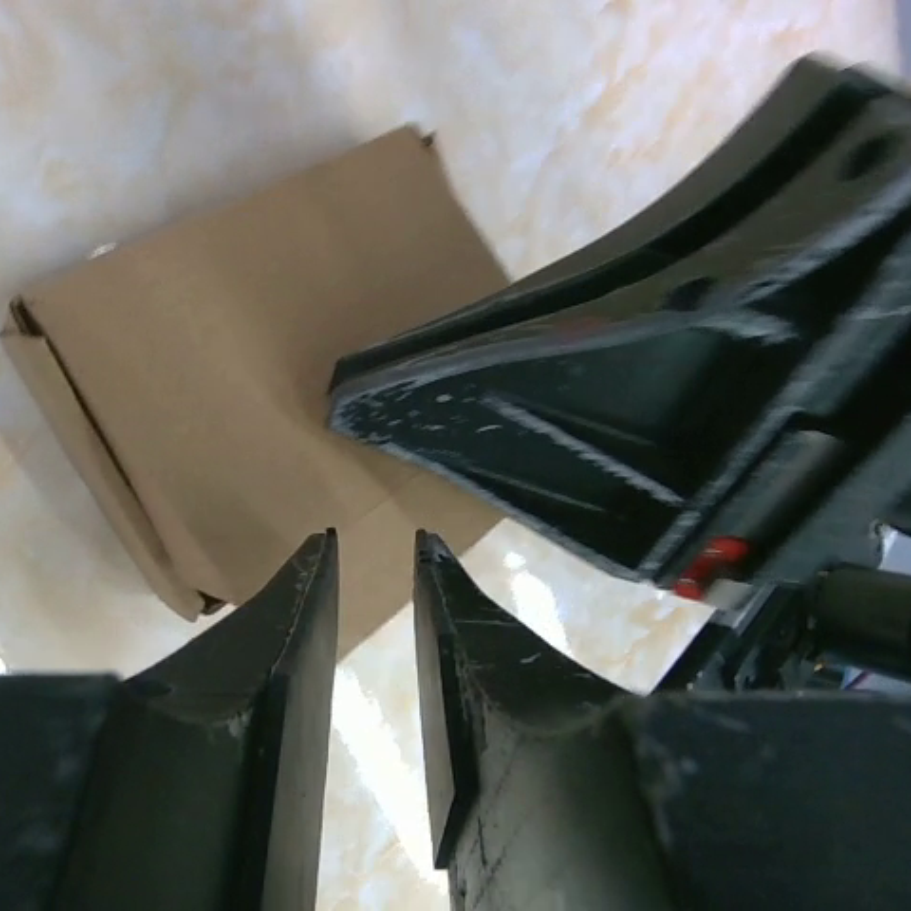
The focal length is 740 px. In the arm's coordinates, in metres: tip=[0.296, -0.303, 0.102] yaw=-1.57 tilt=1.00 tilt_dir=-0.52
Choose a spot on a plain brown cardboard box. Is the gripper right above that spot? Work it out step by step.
Plain brown cardboard box: at (175, 359)
Where the gripper would land: (200, 511)
Offset right in the picture ≈ -0.023 m
Offset up in the picture ≈ 0.040 m
Picture right, in the arm's axes = (cos(yaw), sin(yaw)) = (cos(-1.57), sin(-1.57)) = (0.001, -1.000)
Picture up, in the arm's axes = (-sin(yaw), cos(yaw)) = (1.000, 0.001)
Move = offset right × picture right + offset up × picture up = -0.023 × (0.001, -1.000) + 0.040 × (1.000, 0.001) = (0.040, 0.023) m
New position = tip + move = (0.296, -0.303) + (0.040, 0.023) = (0.336, -0.280) m
Length of the move = √(0.040² + 0.023²) = 0.046 m
Lined up (within 0.02 m)? 0.046 ≥ 0.02, so no
